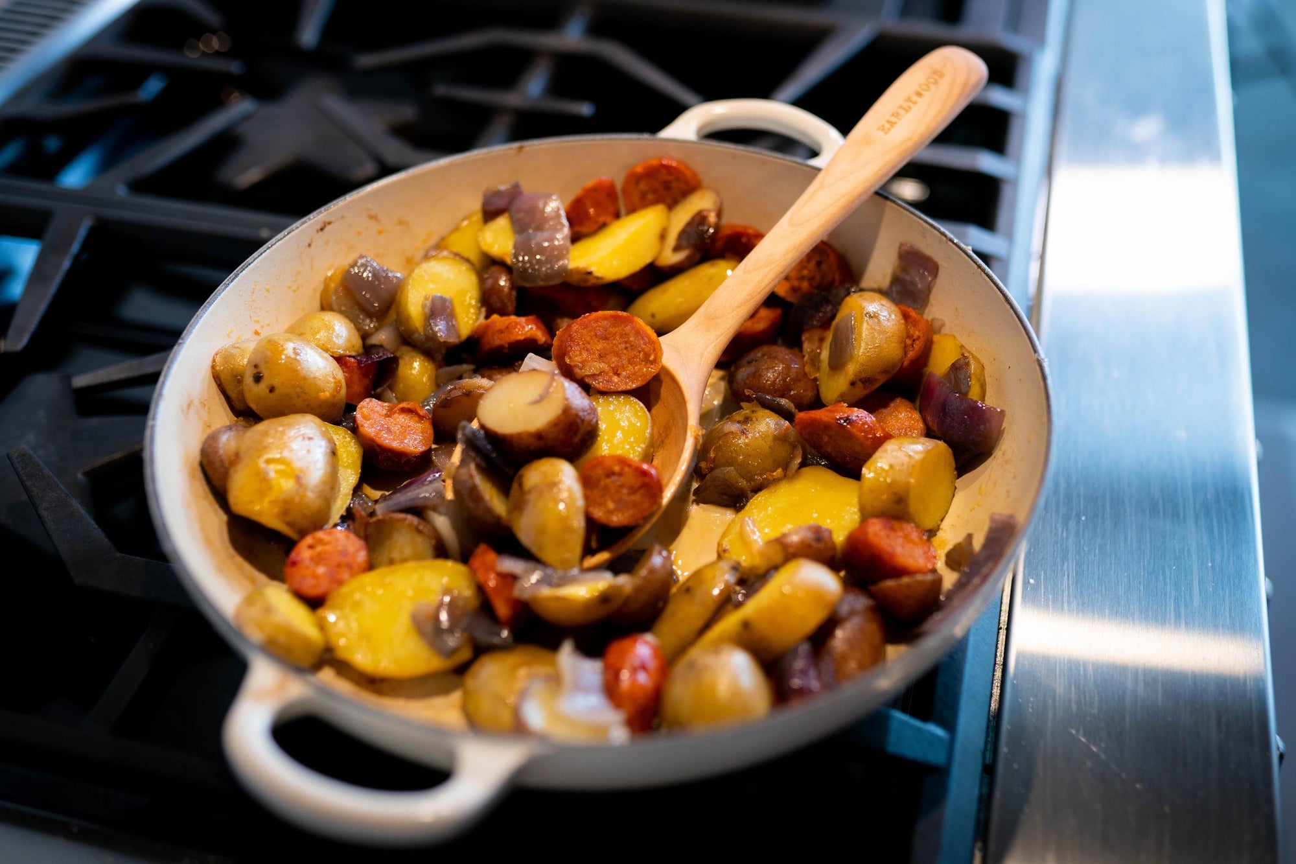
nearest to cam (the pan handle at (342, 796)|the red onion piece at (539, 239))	the pan handle
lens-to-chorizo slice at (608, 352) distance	16 in
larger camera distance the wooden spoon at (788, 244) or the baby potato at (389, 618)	the wooden spoon
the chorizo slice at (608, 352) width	1 in
